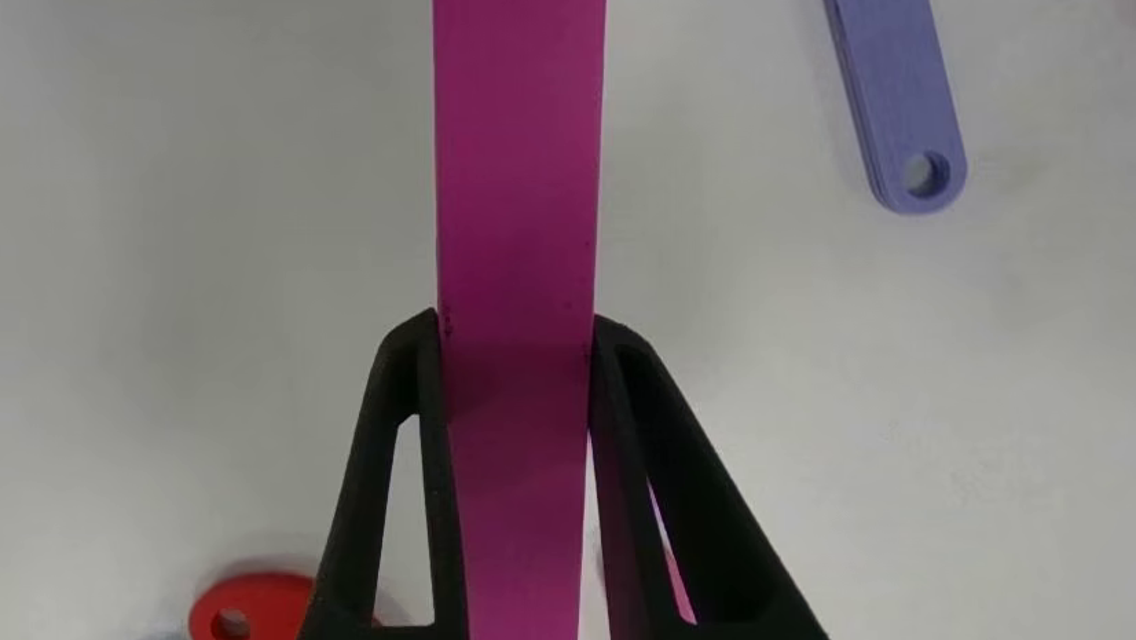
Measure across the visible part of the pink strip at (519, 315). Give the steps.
True span ≈ 2.1 cm
Endpoints: (438, 315), (593, 315)
Apparent span = 593 − 438 = 155 px
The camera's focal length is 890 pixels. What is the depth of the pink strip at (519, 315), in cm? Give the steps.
Distance from the camera = focal length × true span / apparent span = 890 × 2.1 / 155 = 12.1 cm
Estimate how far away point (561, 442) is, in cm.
12.9
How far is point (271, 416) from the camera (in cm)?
21.0
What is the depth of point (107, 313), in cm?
20.8
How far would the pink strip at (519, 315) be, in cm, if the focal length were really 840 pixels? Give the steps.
Distance from the camera = focal length × true span / apparent span = 840 × 2.1 / 155 = 11.4 cm
